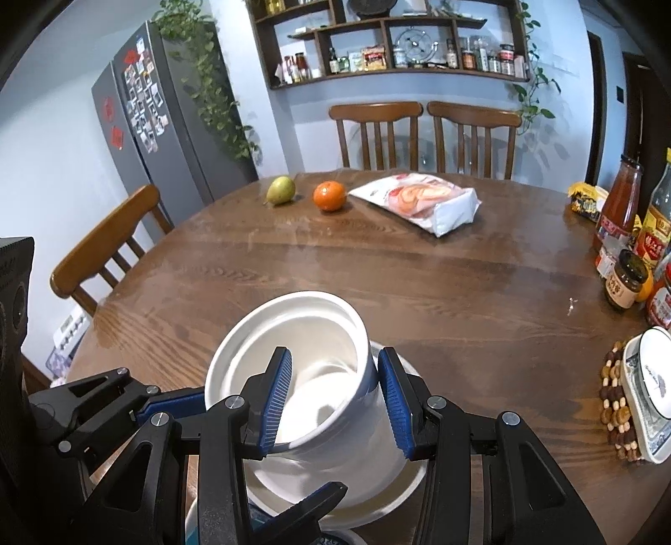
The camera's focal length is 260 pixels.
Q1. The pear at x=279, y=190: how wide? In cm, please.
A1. About 6.2 cm

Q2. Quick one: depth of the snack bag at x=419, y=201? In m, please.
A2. About 0.340 m

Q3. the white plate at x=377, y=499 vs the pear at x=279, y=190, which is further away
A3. The pear

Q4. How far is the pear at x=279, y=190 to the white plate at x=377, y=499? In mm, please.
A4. About 519 mm

